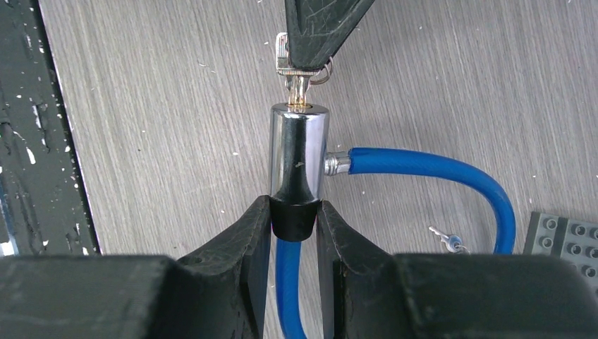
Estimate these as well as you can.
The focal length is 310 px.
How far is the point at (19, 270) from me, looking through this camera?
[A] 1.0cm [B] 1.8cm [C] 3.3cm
[C]

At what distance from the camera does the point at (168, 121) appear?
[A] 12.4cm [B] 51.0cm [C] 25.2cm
[C]

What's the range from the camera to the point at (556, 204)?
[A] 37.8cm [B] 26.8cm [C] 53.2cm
[B]

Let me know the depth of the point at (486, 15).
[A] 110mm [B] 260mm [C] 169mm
[B]

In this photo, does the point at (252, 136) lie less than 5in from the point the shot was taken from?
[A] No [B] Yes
[A]

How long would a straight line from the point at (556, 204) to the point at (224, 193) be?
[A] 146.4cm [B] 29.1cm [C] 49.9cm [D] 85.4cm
[B]

